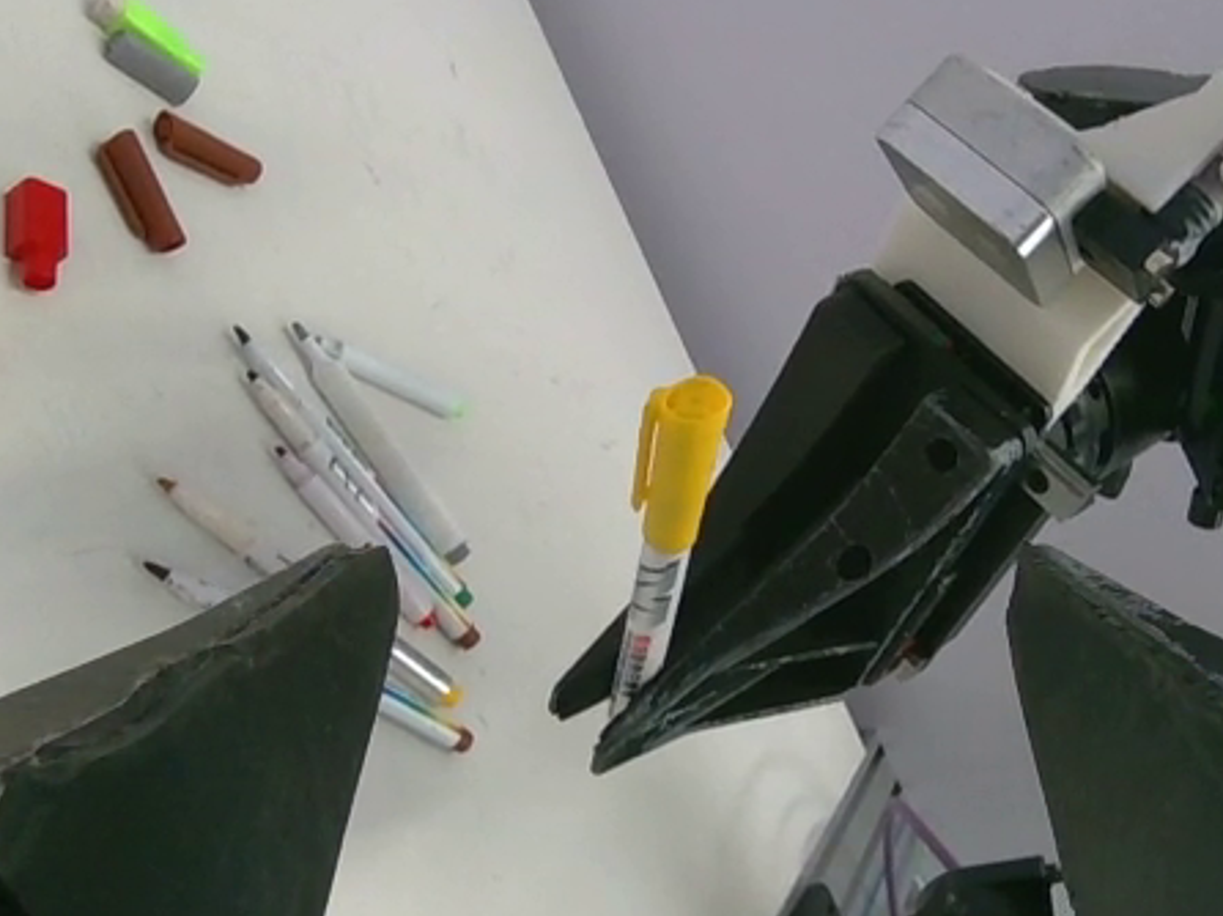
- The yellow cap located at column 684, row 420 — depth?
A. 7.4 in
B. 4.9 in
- A.
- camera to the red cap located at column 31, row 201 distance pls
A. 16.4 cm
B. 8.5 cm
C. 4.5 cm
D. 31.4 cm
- D.
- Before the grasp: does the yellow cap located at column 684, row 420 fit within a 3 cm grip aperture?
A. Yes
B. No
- A.
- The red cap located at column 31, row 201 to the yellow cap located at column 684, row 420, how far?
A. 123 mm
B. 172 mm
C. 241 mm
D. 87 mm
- C.
